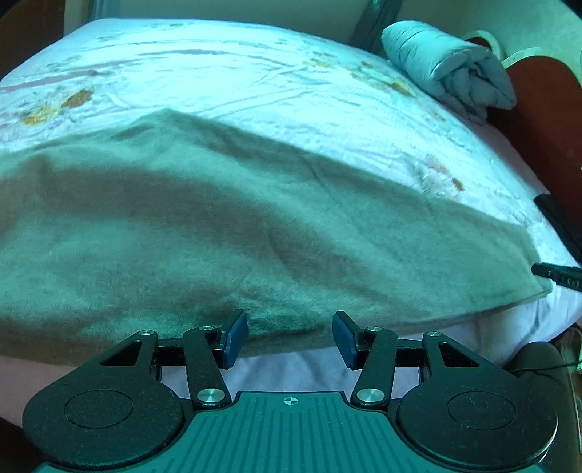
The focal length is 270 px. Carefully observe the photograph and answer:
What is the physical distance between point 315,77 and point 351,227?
1.497 feet

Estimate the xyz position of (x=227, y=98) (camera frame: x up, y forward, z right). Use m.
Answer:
(0.228, 0.351, -0.093)

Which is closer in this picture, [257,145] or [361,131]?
[257,145]

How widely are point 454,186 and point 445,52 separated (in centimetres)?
75.0

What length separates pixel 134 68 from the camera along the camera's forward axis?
1.220 ft

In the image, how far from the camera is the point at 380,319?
19.2 cm

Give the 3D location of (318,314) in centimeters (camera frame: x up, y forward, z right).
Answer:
(-4.3, 18.1, 1.9)

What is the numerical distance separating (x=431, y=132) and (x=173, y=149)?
22.44 inches

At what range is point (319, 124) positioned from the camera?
0.367m

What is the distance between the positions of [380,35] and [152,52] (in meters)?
1.551

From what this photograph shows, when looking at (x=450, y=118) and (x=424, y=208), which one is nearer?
(x=424, y=208)

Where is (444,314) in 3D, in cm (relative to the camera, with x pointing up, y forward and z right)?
(-5.8, 21.8, 14.2)

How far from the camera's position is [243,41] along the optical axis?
60.1 centimetres

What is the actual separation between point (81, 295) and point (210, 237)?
0.326 feet

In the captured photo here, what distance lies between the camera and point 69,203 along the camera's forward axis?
16.3 cm

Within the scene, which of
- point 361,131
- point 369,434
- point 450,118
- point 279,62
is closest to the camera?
point 369,434

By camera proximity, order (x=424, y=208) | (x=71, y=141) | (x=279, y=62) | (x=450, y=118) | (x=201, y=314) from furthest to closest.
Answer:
(x=450, y=118) > (x=279, y=62) > (x=424, y=208) > (x=71, y=141) > (x=201, y=314)

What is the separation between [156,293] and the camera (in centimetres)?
15.2

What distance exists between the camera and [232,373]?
15.8 cm

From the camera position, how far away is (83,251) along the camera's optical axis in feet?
0.486

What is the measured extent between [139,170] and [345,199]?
194 mm

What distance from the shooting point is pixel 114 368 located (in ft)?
0.208

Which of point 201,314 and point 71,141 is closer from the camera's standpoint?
point 201,314
